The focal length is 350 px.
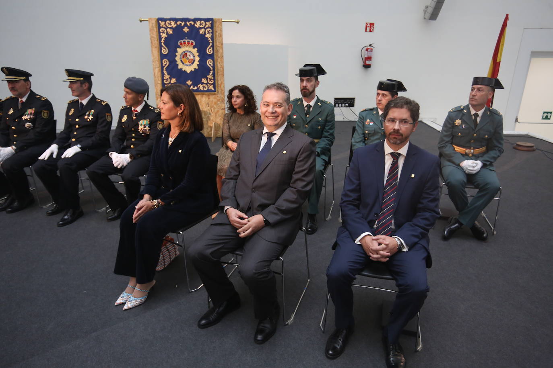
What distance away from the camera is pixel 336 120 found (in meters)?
8.38

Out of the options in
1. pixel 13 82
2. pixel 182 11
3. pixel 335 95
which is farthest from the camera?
pixel 335 95

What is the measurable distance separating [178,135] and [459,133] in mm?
2537

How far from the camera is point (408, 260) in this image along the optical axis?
1.81m

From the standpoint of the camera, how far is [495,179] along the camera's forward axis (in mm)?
2994

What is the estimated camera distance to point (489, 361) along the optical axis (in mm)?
1829

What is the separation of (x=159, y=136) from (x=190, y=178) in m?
0.44

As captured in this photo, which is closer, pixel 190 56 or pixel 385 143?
pixel 385 143

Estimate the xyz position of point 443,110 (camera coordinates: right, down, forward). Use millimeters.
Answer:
(3963, -1750, 8273)

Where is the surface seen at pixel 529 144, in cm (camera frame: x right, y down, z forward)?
(424, -66, 585)

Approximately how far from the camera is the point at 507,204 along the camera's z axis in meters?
3.82

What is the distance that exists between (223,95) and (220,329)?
518 cm

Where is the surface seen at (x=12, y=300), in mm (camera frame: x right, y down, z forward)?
(-1792, 790, 2367)

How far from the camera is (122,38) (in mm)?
6891

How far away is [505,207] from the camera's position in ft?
12.2

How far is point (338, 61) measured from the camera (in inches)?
311

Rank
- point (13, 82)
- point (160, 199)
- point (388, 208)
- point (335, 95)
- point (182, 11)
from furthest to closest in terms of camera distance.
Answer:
1. point (335, 95)
2. point (182, 11)
3. point (13, 82)
4. point (160, 199)
5. point (388, 208)

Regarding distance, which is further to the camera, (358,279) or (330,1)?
(330,1)

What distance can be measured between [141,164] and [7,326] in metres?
1.67

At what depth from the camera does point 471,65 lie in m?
7.89

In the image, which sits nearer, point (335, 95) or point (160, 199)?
point (160, 199)

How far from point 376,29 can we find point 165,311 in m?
7.50

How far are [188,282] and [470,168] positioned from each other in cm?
253
